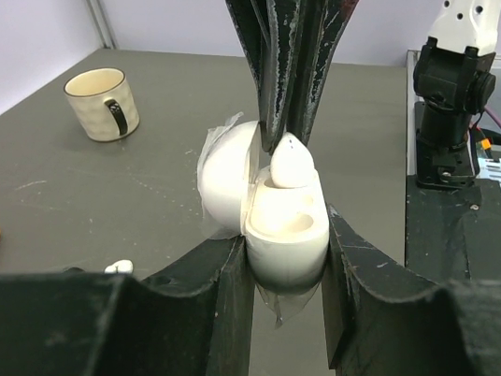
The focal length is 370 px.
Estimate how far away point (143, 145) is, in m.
0.565
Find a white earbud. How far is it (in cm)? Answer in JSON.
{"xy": [293, 164], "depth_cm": 12.6}
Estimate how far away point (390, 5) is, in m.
0.715
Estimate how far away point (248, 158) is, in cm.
11.1
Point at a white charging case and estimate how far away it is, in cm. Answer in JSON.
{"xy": [282, 221], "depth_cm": 10.3}
